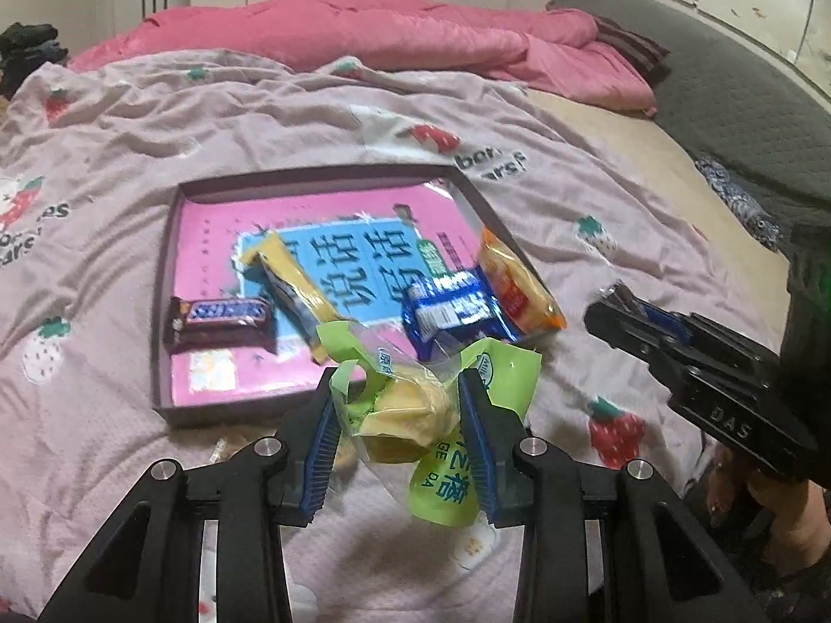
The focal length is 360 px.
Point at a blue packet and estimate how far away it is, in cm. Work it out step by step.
Pixel: (458, 303)
Edge pixels: (404, 325), (498, 303)
Apparent size = √((498 - 404)² + (325 - 303)²) = 97 px
Actual size ≈ 7.2 cm
Depth = focal length × actual size / apparent size = 360 × 7.2 / 97 = 26.7 cm
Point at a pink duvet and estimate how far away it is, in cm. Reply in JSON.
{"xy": [552, 51], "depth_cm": 94.3}
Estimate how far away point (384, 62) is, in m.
0.660
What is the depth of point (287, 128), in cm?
42.6
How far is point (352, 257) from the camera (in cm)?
31.0
